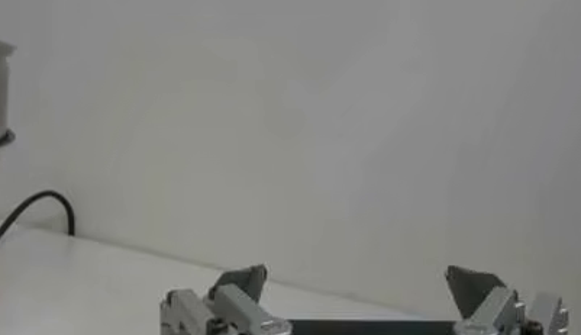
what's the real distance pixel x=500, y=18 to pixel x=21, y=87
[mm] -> Somewhere around 563 millimetres.
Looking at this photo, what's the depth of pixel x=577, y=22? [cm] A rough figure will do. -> Somewhere near 42 centimetres.
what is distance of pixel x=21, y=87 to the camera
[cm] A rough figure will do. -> 61 centimetres or so.
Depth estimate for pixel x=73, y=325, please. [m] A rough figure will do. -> Somewhere near 0.41 metres.
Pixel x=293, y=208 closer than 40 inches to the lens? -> Yes
